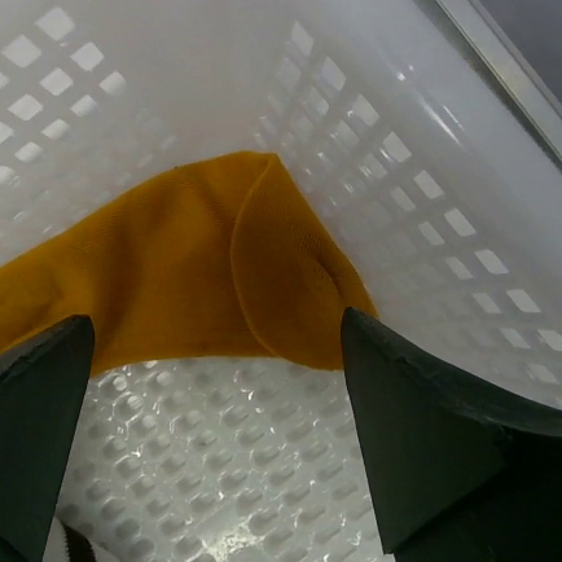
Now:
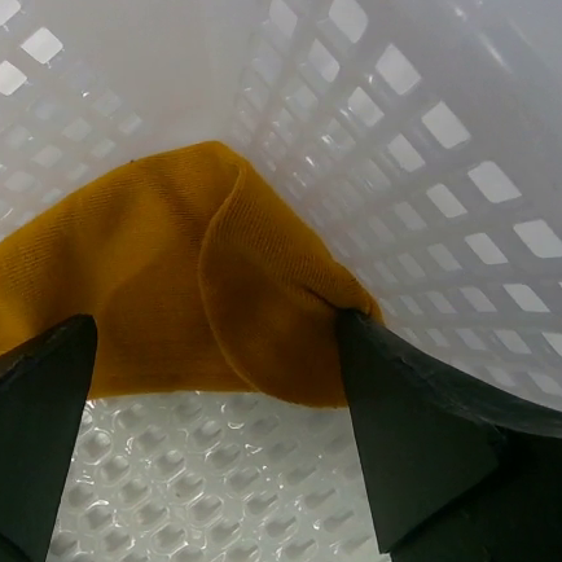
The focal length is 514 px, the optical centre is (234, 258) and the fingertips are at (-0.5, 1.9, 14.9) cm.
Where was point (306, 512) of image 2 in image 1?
[303, 465]
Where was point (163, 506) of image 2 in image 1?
[183, 460]
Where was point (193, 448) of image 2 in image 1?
[211, 409]
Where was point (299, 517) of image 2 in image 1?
[298, 470]
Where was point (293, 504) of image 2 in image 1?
[292, 458]
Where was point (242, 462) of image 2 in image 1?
[253, 422]
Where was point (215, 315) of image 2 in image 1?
[242, 291]
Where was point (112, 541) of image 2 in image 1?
[138, 490]
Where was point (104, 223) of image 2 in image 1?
[147, 220]
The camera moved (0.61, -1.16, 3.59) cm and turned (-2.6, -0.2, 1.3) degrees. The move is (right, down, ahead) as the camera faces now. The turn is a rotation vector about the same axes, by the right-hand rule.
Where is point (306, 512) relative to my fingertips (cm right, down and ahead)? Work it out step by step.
Same point in image 1: (303, 465)
Lens distortion: small
Without the rotation = (303, 465) rotated by (2.6, 0.2, -1.3) degrees = (308, 437)
Parallax in y = 437 - 512 = -75 px
Pixels from centre = 437 - 258 = 179 px
Depth = (focal length × move down - pixels from centre × move ahead) / parallax = (514 × (-1.16) - 179 × 3.59) / (-75) = (-596.24 - 642.61) / (-75) = -1238.85 / (-75) = 16.5 cm
Right of the camera = (x - centre x) × depth / focal length = (306 - 234) × 16.5 / 514 = 2.3 cm
Down from the camera = (y - centre y) × depth / focal length = (512 - 258) × 16.5 / 514 = 8.2 cm
Offset = (right, down, depth) - fingertips = (2.3, 8.2, 16.5) - (-0.5, 1.9, 14.9) = (2.8, 6.3, 1.6) cm
Is that point where the fingertips would close? no
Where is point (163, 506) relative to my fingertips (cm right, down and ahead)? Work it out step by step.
Same point in image 1: (183, 460)
Lens distortion: small
Without the rotation = (183, 460) rotated by (2.6, 0.2, -1.3) degrees = (190, 435)
Parallax in y = 435 - 506 = -71 px
Pixels from centre = 435 - 258 = 177 px
Depth = (focal length × move down - pixels from centre × move ahead) / parallax = (514 × (-1.16) - 177 × 3.59) / (-71) = (-596.24 - 635.43) / (-71) = -1231.67 / (-71) = 17.3 cm
Right of the camera = (x - centre x) × depth / focal length = (163 - 234) × 17.3 / 514 = -2.4 cm
Down from the camera = (y - centre y) × depth / focal length = (506 - 258) × 17.3 / 514 = 8.3 cm
Offset = (right, down, depth) - fingertips = (-2.4, 8.3, 17.3) - (-0.5, 1.9, 14.9) = (-1.9, 6.4, 2.4) cm
Is that point where the fingertips would close? no
